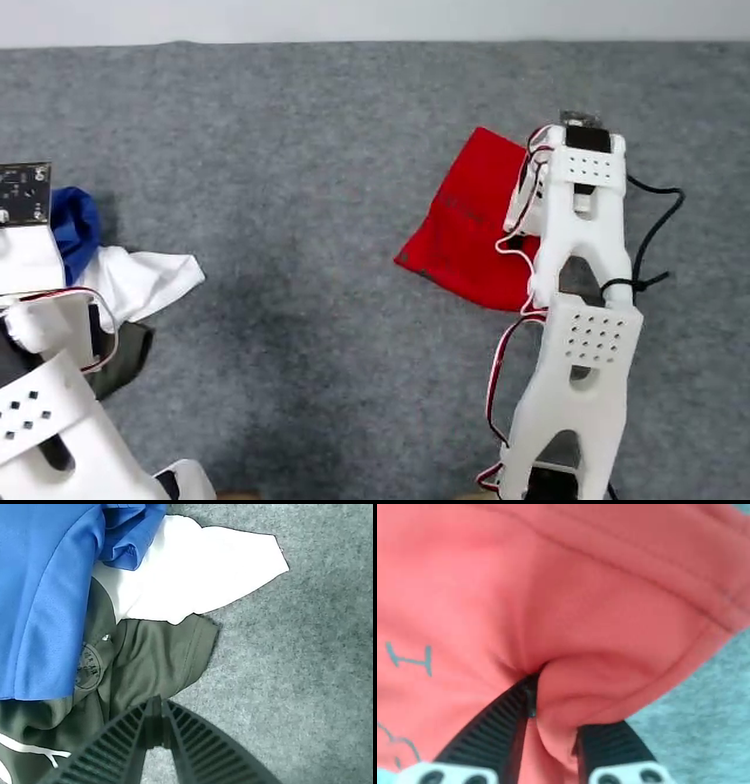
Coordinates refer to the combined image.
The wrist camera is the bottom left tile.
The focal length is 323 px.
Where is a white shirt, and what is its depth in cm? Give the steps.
Pixel: (196, 571)
Edges: (108, 604), (251, 532)
Size in the image = sqrt((251 - 108)^2 + (604 - 532)^2) = 160 px
True size ≈ 12.6 cm
Depth = focal length * true size / size in the image = 323 * 12.6 / 160 = 25.4 cm
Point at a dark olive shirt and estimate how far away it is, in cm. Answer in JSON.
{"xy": [145, 657], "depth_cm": 25.9}
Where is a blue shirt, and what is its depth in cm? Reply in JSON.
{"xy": [24, 586], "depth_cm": 19.8}
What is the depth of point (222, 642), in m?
0.265
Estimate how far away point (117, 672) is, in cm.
25.5
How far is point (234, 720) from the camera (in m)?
0.262
